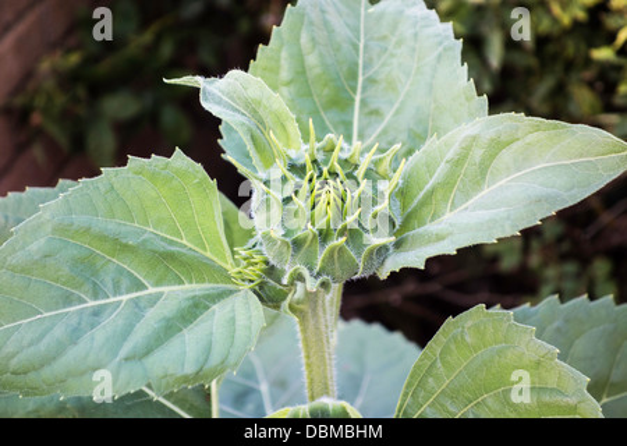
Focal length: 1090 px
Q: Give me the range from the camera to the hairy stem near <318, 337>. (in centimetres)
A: 47.3 cm
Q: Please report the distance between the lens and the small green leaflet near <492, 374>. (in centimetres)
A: 43.7 cm
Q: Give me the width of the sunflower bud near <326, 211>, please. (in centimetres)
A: 6.4 cm
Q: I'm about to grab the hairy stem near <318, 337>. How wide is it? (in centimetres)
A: 1.5 cm
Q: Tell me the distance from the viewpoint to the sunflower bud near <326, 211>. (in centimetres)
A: 43.5 cm
